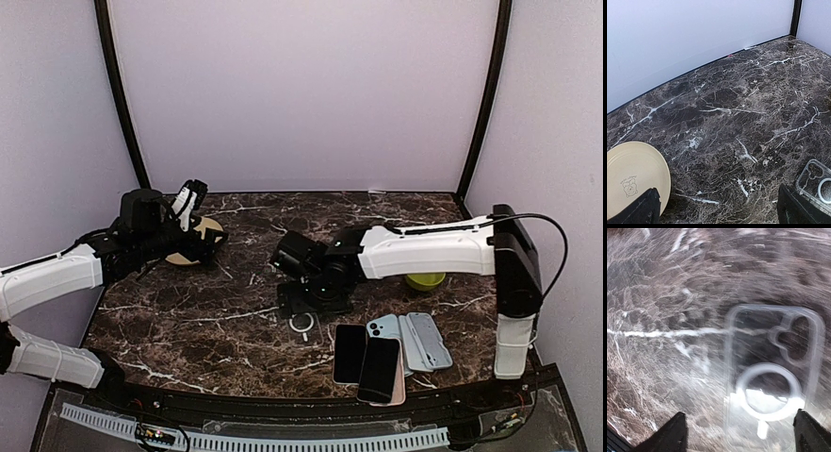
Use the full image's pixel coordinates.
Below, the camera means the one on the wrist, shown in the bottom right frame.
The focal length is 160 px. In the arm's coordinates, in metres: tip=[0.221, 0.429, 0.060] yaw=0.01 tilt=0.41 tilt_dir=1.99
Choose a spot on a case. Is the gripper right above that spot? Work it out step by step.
Case: pixel (773, 363)
Spot straight below the gripper: (750, 393)
Offset right in the image ~ 0.019 m
Offset up in the image ~ 0.029 m
Image right, in the arm's axes = (cos(yaw), sin(yaw)) = (cos(0.01), sin(0.01)) = (1.000, 0.010)
Image up, in the arm's axes = (-sin(yaw), cos(yaw)) = (-0.010, 1.000)
Move = offset right * image right + offset up * image up = 0.019 * (1.000, 0.010) + 0.029 * (-0.010, 1.000) = (0.019, 0.029) m
New position = tip + move = (0.221, 0.429) + (0.019, 0.029) = (0.240, 0.458) m
Length of the move = sqrt(0.019**2 + 0.029**2) = 0.035 m
Lined up (within 0.02 m)? 0.035 >= 0.02, so no
